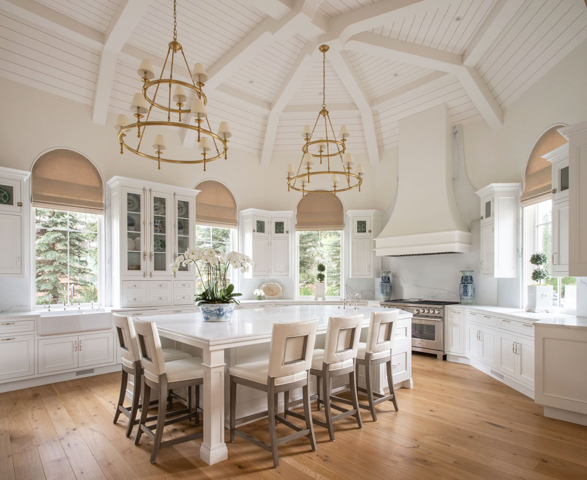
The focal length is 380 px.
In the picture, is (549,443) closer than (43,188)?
Yes

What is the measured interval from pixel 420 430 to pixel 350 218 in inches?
171

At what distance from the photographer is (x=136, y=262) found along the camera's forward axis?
5.37 m

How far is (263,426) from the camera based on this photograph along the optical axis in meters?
3.32

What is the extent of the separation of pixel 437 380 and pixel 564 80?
3.79m

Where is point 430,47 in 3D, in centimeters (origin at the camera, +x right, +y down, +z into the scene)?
(184, -259, 512)

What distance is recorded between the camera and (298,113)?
6.91 m

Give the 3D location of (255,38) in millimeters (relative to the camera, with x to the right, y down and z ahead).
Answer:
(-501, -2665, 5031)

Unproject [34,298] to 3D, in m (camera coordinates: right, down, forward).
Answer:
(-3.36, 0.76, 4.94)

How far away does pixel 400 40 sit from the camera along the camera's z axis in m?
5.09

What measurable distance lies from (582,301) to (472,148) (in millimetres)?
2966

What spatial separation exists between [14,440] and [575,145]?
17.6 feet

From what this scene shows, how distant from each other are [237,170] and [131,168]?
198 cm

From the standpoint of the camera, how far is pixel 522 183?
5152 mm

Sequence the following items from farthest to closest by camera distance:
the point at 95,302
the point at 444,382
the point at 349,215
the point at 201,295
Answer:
the point at 349,215 > the point at 95,302 > the point at 444,382 > the point at 201,295

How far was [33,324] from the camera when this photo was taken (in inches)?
174

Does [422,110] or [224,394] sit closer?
[224,394]

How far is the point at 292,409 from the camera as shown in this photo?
3678 mm

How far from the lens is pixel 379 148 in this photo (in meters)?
7.30

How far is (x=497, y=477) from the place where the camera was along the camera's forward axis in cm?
249

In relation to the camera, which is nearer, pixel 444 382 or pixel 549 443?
pixel 549 443

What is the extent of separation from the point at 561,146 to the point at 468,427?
2.73 meters

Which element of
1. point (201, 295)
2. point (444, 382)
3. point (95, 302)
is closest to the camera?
point (201, 295)
